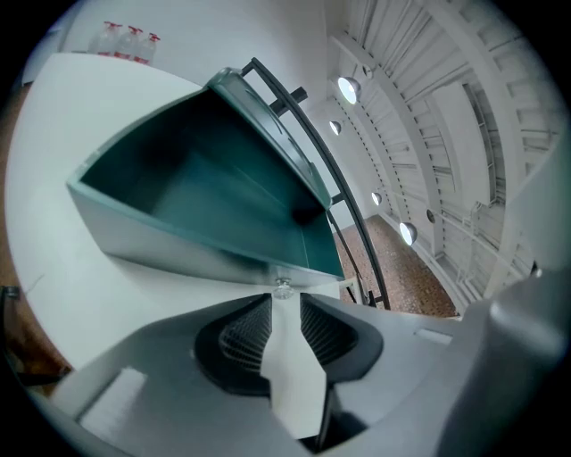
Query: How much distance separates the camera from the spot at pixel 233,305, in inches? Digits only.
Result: 3
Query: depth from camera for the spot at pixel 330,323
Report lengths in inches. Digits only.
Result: 3
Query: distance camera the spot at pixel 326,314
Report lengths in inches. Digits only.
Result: 3
